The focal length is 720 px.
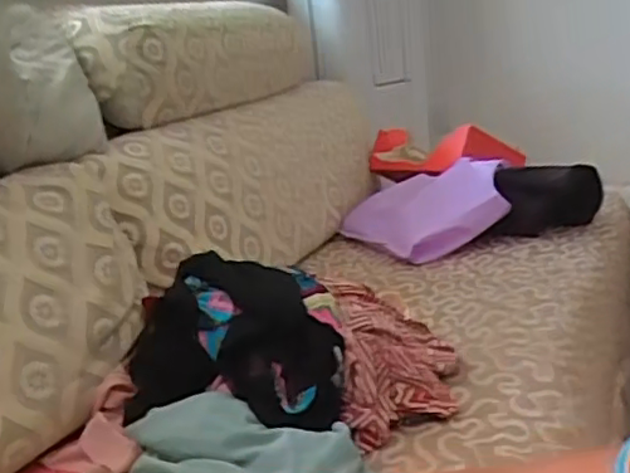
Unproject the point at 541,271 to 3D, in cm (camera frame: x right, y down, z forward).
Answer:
(33.3, 5.1, 108.5)

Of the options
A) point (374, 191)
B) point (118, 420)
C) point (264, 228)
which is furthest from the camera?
point (374, 191)

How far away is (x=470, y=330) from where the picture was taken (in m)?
0.951

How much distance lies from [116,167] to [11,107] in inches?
6.43

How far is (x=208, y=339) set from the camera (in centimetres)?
78.1

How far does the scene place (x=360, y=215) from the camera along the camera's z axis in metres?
1.303

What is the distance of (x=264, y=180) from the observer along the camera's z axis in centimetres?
117.6

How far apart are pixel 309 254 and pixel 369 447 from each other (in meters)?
0.555

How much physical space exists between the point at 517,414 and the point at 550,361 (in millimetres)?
125

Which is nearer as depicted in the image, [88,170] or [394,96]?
[88,170]

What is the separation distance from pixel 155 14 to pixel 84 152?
9.56 inches

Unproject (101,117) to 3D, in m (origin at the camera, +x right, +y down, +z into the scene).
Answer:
(-0.325, -0.181, 1.081)

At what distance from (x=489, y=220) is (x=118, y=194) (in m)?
0.584

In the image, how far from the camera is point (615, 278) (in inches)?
46.85

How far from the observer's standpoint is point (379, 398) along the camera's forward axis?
0.761 metres

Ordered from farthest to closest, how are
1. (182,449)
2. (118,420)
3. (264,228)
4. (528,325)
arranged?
(264,228) → (528,325) → (118,420) → (182,449)

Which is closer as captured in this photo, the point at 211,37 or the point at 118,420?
the point at 118,420

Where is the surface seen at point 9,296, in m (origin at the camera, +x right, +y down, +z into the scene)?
(-0.339, 0.066, 0.785)

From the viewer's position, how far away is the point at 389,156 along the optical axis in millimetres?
1357

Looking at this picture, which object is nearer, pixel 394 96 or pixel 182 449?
pixel 182 449

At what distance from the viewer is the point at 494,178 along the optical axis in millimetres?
1170

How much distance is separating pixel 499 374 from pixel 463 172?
0.460 meters

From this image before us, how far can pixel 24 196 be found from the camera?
87.4 centimetres
